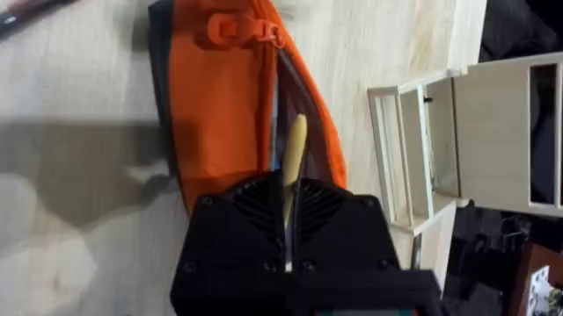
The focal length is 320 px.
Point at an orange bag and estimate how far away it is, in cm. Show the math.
Position in the image: (243, 88)
Opposite edges: (170, 106), (314, 85)
Span in pixels = √((314 − 170)² + (106 − 85)²) = 146 px
True span ≈ 10.0 cm
Depth = focal length × true span ÷ span in pixels = 320 × 10.0 ÷ 146 = 21.9 cm
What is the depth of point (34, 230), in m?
0.21
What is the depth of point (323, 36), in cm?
33.3
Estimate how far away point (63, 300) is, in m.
0.23
